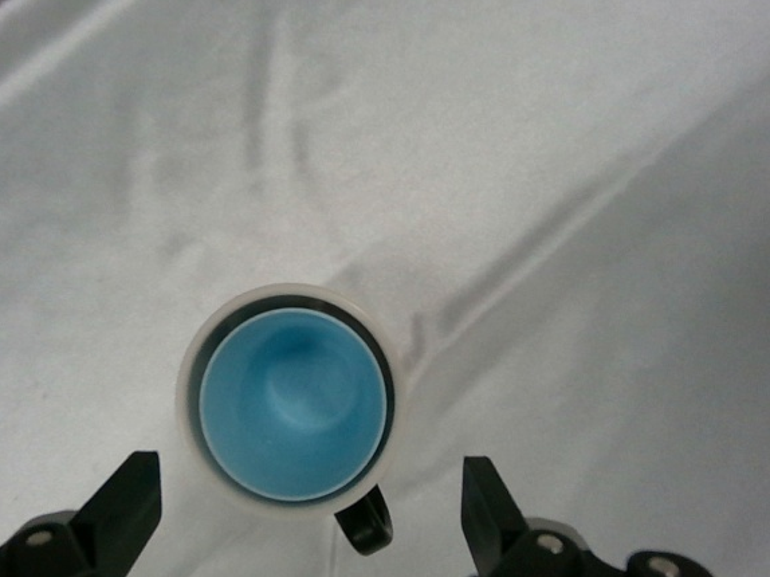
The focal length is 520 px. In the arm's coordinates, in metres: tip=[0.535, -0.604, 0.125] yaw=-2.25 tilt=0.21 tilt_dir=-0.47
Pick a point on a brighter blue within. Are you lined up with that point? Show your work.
Brighter blue within: at (294, 401)
Spot straight below the gripper: (329, 441)
Offset right in the picture ~ -0.018 m
Offset up in the picture ~ 0.016 m
Picture right, in the arm's axes = (cos(yaw), sin(yaw)) = (cos(-2.25), sin(-2.25)) = (-0.628, -0.778)
Picture up, in the arm's axes = (-sin(yaw), cos(yaw)) = (0.778, -0.628)
Move = offset right * picture right + offset up * picture up = -0.018 * (-0.628, -0.778) + 0.016 * (0.778, -0.628) = (0.024, 0.004) m
Goal = tip + move = (0.535, -0.604) + (0.024, 0.004) = (0.559, -0.600) m
Length of the move = sqrt(0.024**2 + 0.004**2) = 0.024 m
Lined up (within 0.02 m)? 0.024 >= 0.02, so no
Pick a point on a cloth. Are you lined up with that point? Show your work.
Cloth: at (511, 150)
Spot straight below the gripper: (329, 441)
Offset right in the picture ~ 0.103 m
Offset up in the picture ~ 0.153 m
Picture right, in the arm's axes = (cos(yaw), sin(yaw)) = (cos(-2.25), sin(-2.25)) = (-0.628, -0.778)
Picture up, in the arm's axes = (-sin(yaw), cos(yaw)) = (0.778, -0.628)
Move = offset right * picture right + offset up * picture up = 0.103 * (-0.628, -0.778) + 0.153 * (0.778, -0.628) = (0.054, -0.176) m
Goal = tip + move = (0.535, -0.604) + (0.054, -0.176) = (0.589, -0.780) m
Length of the move = sqrt(0.054**2 + (-0.176)**2) = 0.184 m
Lined up (within 0.02 m)? 0.184 >= 0.02, so no
